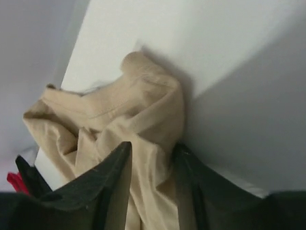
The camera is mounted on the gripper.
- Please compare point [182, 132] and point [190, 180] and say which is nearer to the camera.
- Point [190, 180]
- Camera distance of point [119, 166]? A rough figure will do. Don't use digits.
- Ten centimetres
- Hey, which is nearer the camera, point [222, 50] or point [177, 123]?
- Point [222, 50]
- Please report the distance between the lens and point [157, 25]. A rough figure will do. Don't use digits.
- Thirteen centimetres
